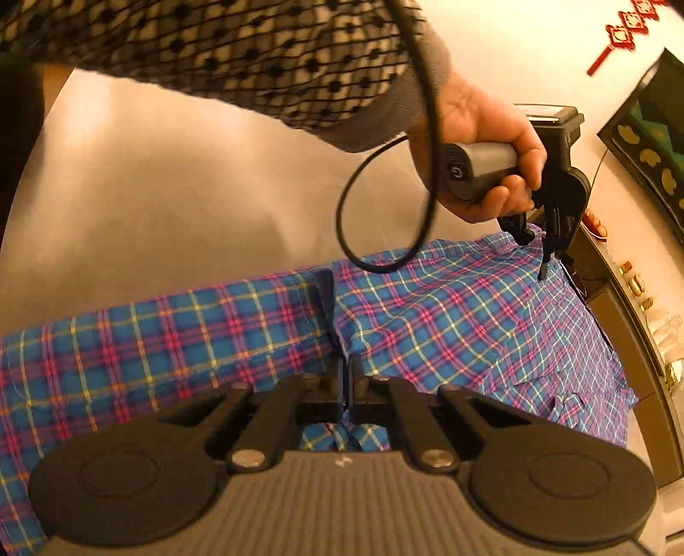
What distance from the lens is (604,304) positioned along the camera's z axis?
4.050 ft

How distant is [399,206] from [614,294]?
1.519 meters

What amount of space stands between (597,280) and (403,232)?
1516 mm

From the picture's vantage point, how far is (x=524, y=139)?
0.214 meters

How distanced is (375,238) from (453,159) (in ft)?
0.537

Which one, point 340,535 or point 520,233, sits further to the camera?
point 520,233

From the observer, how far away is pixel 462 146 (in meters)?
0.205

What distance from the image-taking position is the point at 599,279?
1286 mm

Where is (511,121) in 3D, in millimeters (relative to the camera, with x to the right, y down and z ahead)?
(133, -142, 205)

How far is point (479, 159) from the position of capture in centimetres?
20.5

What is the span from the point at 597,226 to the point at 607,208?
0.459 ft

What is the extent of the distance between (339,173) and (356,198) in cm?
5.0

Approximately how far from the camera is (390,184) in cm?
44.7

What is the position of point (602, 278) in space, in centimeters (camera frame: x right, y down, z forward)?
(135.8, -10.2, 129.7)

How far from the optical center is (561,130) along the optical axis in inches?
8.47

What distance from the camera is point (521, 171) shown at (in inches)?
8.98

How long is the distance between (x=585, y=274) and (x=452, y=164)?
1.731 meters

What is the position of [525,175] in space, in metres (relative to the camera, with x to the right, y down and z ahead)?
(0.151, -0.104, 0.226)

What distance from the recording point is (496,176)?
8.67 inches
